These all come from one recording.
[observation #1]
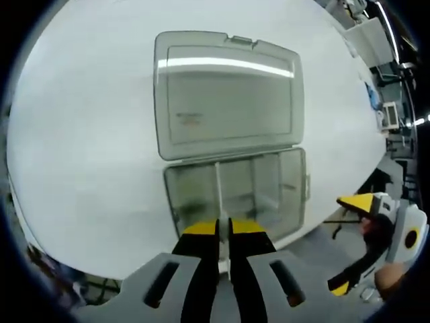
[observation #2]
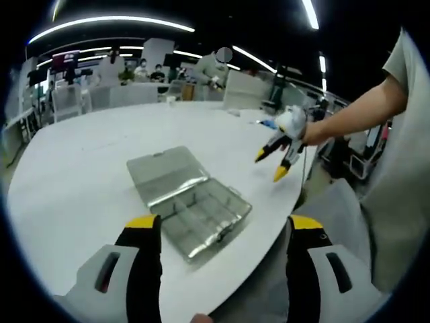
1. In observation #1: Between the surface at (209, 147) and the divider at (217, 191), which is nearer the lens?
surface at (209, 147)
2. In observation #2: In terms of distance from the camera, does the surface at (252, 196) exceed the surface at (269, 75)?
No
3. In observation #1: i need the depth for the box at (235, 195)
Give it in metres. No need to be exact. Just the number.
0.18
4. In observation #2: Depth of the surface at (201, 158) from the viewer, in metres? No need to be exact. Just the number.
0.48
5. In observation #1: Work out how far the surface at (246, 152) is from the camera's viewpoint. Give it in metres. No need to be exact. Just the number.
0.14
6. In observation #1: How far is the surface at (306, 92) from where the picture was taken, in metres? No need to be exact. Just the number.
0.22
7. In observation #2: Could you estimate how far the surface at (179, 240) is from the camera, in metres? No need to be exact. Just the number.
0.22
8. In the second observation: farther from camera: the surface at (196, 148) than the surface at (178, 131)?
No
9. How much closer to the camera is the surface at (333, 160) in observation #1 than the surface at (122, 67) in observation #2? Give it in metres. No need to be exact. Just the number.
1.33
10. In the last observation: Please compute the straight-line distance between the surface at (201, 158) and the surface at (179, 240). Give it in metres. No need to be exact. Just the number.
0.30
